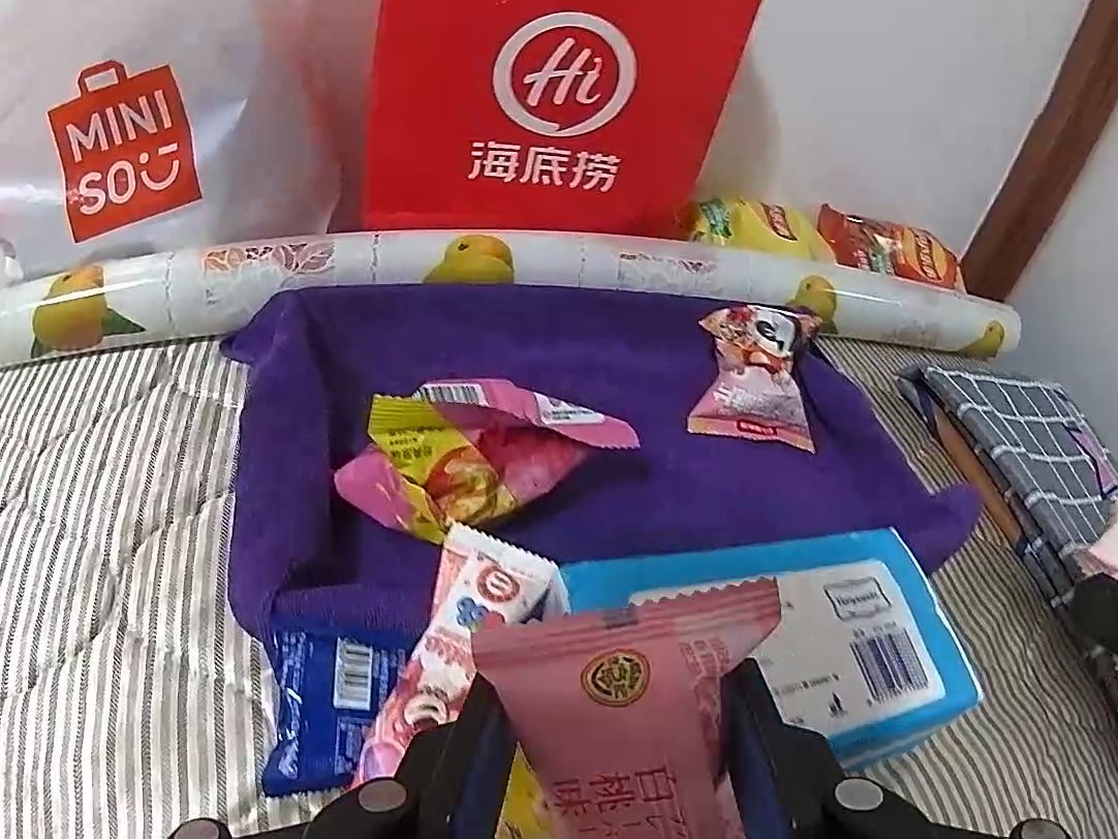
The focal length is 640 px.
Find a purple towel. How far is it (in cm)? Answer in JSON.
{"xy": [588, 376], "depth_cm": 36.6}
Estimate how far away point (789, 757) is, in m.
0.083
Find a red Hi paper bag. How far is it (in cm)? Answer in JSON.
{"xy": [557, 66], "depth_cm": 30.2}
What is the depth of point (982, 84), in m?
0.471
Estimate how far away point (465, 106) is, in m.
0.311
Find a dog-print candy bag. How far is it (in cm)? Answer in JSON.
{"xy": [753, 386], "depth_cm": 34.8}
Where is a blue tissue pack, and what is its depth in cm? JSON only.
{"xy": [846, 645], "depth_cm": 21.4}
